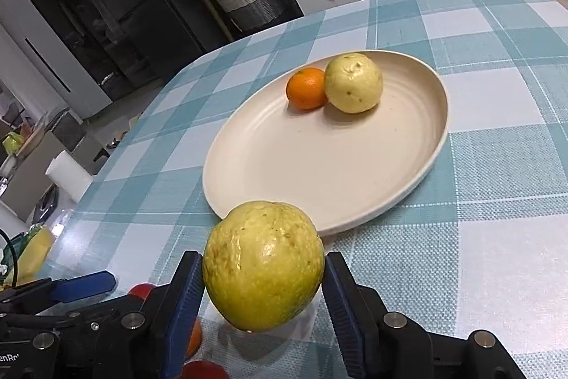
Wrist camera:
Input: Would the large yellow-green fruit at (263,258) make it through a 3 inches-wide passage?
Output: Yes
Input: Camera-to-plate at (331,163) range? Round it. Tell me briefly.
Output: 9 inches, roughly.
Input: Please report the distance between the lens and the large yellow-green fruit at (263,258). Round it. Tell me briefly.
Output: About 4 inches.
